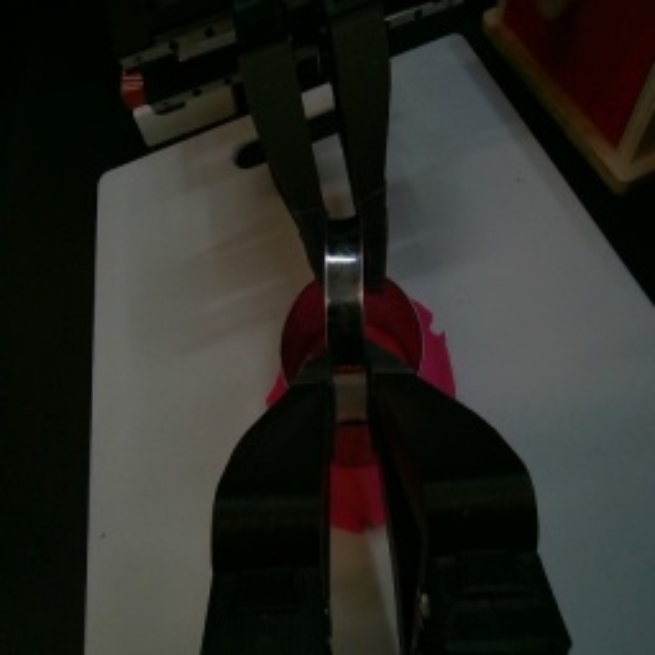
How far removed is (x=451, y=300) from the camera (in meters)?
0.196

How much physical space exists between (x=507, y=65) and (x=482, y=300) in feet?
0.516

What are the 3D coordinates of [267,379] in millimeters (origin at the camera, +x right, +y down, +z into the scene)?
(-28, 19, 199)

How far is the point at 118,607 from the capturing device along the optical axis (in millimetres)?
164

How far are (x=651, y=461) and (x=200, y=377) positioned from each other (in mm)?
197

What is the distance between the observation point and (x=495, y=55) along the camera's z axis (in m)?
0.279

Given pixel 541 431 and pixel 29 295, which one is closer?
pixel 541 431

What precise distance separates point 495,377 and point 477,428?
99 millimetres

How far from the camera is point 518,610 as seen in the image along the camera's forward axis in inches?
2.56

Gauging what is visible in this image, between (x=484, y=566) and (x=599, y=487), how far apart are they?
0.383 ft

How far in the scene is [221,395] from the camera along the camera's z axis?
0.196 m

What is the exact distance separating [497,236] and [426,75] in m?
0.109

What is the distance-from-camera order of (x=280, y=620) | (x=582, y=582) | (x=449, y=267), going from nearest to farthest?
(x=280, y=620)
(x=582, y=582)
(x=449, y=267)

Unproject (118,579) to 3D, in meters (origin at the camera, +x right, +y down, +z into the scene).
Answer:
(-0.087, 0.080, 0.169)

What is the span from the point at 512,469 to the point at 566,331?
0.436 ft

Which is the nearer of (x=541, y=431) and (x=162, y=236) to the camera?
(x=541, y=431)

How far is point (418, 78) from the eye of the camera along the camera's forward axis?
26.4 centimetres

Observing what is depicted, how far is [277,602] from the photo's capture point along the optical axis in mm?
68

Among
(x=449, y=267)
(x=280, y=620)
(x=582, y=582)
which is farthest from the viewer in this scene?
(x=449, y=267)

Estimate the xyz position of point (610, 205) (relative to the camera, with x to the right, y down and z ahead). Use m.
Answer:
(0.157, -0.050, 0.217)

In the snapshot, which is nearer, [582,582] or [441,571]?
[441,571]

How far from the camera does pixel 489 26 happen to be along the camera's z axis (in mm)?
285

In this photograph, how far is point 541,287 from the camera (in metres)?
0.193
